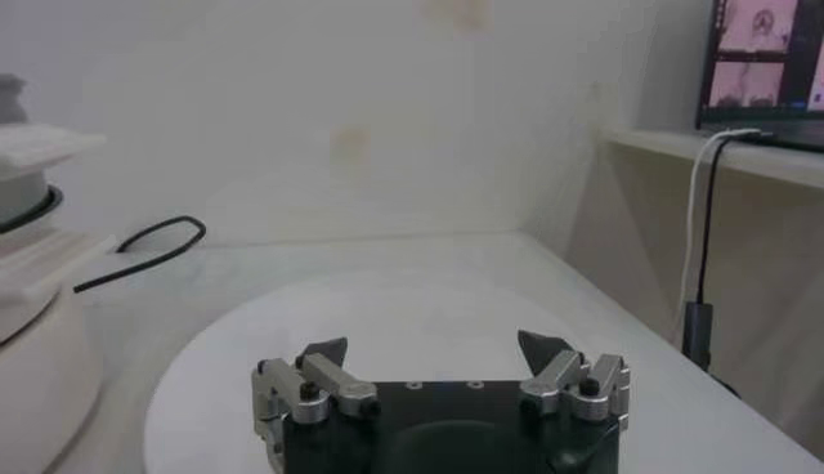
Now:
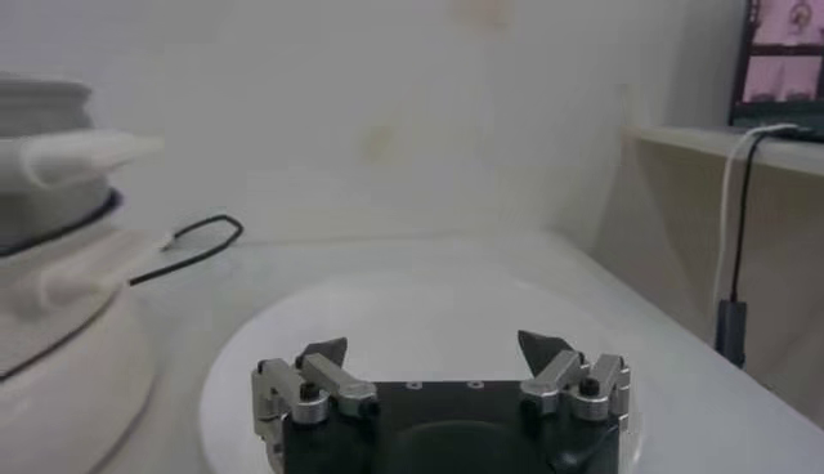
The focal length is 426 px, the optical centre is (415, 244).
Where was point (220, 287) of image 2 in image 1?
[182, 290]
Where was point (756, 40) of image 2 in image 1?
[722, 46]
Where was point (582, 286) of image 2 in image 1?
[552, 288]
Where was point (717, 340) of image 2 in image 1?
[684, 342]
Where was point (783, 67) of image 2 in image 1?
[747, 73]
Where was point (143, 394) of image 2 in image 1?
[88, 406]
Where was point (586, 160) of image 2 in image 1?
[559, 162]
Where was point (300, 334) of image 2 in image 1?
[262, 339]
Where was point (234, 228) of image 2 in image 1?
[197, 229]
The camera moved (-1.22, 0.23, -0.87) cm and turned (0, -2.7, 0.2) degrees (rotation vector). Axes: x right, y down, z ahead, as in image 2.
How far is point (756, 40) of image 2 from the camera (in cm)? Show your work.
Match in image 1: (722, 46)
Lens distortion: small
Without the rotation = (722, 46) rotated by (0, 2.7, -0.2) degrees = (753, 38)
Disparity in x = 753 - 756 = -3 px, too small to triangulate
Depth ≈ 55.4 cm
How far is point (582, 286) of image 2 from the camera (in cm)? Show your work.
Match in image 1: (552, 288)
Lens distortion: small
Without the rotation = (552, 288) rotated by (0, 2.7, -0.2) degrees = (575, 288)
Disparity in x = 575 - 582 = -7 px, too small to triangulate
Depth ≈ 50.0 cm
